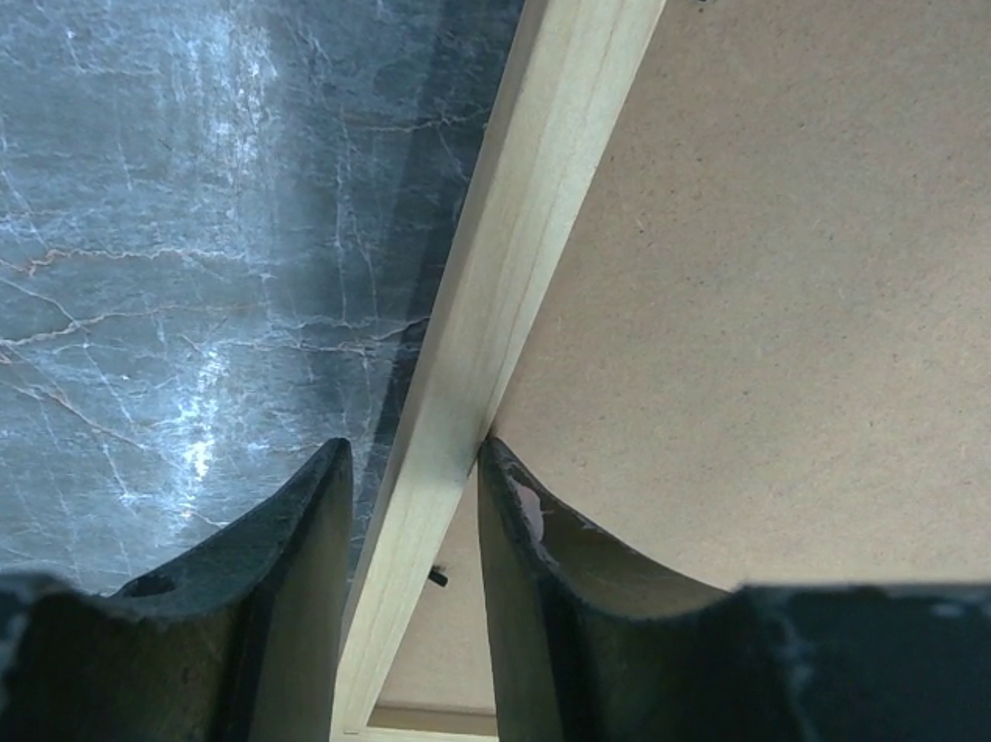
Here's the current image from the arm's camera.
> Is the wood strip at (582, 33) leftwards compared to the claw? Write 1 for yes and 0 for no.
0
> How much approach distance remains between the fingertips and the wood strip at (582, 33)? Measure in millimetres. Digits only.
20
